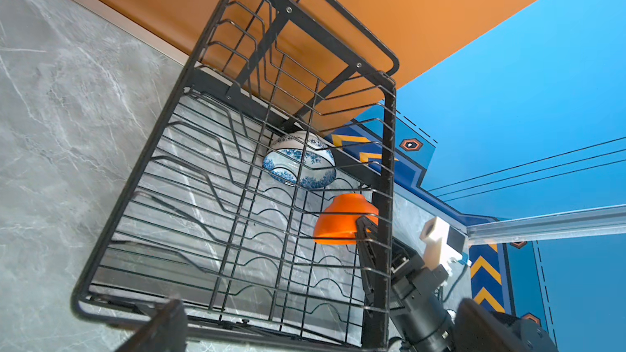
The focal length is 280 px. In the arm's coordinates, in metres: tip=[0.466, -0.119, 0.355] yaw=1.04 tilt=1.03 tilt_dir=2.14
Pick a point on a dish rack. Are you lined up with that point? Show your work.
Dish rack: pixel (207, 235)
Going straight down, the gripper lands at: (152, 296)
Error right in the image ≈ 0.053 m
Error up in the image ≈ 0.073 m
Image right, in the arm's axes = (cos(yaw), sin(yaw)) = (cos(1.04), sin(1.04)) = (0.506, 0.862)
Image up, in the arm's axes = (-sin(yaw), cos(yaw)) = (-0.862, 0.506)
Move = error right * image right + error up * image up = 0.053 * (0.506, 0.862) + 0.073 * (-0.862, 0.506) = (-0.036, 0.083) m
New position = tip + move = (0.466, -0.119) + (-0.036, 0.083) = (0.430, -0.036) m
Length of the move = sqrt((-0.036)^2 + 0.083^2) = 0.090 m
Lined up (within 0.02 m)? 0.090 >= 0.02, so no
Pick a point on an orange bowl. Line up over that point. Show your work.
Orange bowl: pixel (337, 228)
Going straight down, the gripper lands at: (152, 296)
Error right in the image ≈ 0.176 m
Error up in the image ≈ 0.073 m
Image right, in the arm's axes = (cos(yaw), sin(yaw)) = (cos(1.04), sin(1.04)) = (0.506, 0.862)
Image up, in the arm's axes = (-sin(yaw), cos(yaw)) = (-0.862, 0.506)
Move = error right * image right + error up * image up = 0.176 * (0.506, 0.862) + 0.073 * (-0.862, 0.506) = (0.026, 0.189) m
New position = tip + move = (0.466, -0.119) + (0.026, 0.189) = (0.492, 0.070) m
Length of the move = sqrt(0.026^2 + 0.189^2) = 0.191 m
Lined up before the move (within 0.02 m)? 0.191 >= 0.02, so no
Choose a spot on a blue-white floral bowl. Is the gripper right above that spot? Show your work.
Blue-white floral bowl: pixel (317, 164)
Going straight down, the gripper lands at: (152, 296)
Error right in the image ≈ 0.185 m
Error up in the image ≈ 0.178 m
Image right, in the arm's axes = (cos(yaw), sin(yaw)) = (cos(1.04), sin(1.04)) = (0.506, 0.862)
Image up, in the arm's axes = (-sin(yaw), cos(yaw)) = (-0.862, 0.506)
Move = error right * image right + error up * image up = 0.185 * (0.506, 0.862) + 0.178 * (-0.862, 0.506) = (-0.060, 0.250) m
New position = tip + move = (0.466, -0.119) + (-0.060, 0.250) = (0.406, 0.131) m
Length of the move = sqrt((-0.060)^2 + 0.250^2) = 0.257 m
Lined up (within 0.02 m)? 0.257 >= 0.02, so no
